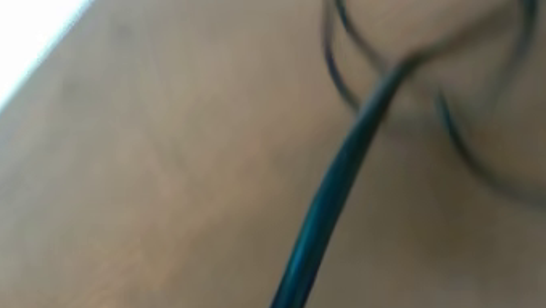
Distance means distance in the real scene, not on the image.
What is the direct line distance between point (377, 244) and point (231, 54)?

It comes to 19.1 centimetres.

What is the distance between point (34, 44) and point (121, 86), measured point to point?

Around 20.0 centimetres.

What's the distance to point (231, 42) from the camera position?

About 40.9 centimetres from the camera.

